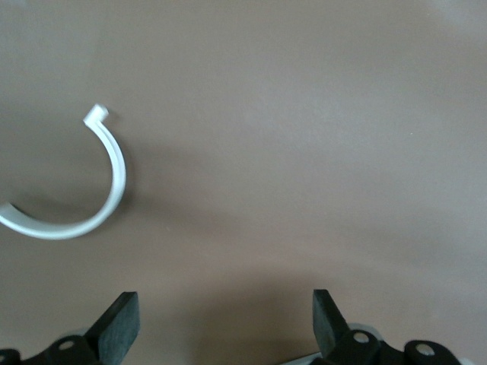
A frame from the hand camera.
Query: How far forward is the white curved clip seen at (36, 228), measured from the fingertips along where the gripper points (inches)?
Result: 7.5 inches
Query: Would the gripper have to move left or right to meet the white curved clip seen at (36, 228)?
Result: Left
